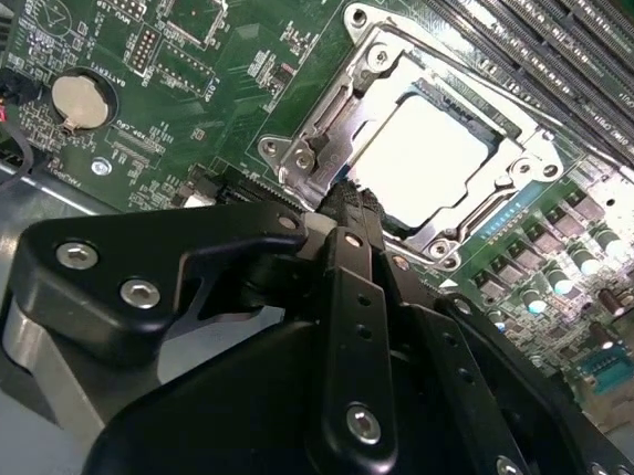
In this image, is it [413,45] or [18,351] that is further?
[413,45]

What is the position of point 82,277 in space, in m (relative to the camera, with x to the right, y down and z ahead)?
(-0.037, 0.006, 0.068)

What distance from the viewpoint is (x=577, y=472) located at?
0.252ft

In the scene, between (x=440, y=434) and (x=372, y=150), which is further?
(x=372, y=150)

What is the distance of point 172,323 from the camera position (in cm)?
7.1

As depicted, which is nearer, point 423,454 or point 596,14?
point 423,454

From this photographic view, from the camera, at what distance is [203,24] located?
0.146 metres

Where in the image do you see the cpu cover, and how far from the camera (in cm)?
(381, 60), 14.4 cm

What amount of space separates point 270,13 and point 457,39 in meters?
0.062

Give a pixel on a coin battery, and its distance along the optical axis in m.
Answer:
(82,102), 0.156 m

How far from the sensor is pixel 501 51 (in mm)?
144

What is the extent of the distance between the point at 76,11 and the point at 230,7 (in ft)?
0.171

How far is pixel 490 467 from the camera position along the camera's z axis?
0.064 metres

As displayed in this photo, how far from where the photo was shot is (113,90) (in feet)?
0.523

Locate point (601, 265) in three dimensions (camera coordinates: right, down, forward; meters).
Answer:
(0.127, 0.013, 0.194)

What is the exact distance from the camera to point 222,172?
17.5 cm

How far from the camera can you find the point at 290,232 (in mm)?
108

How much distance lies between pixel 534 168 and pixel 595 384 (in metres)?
0.135

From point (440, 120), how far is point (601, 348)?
0.466 feet
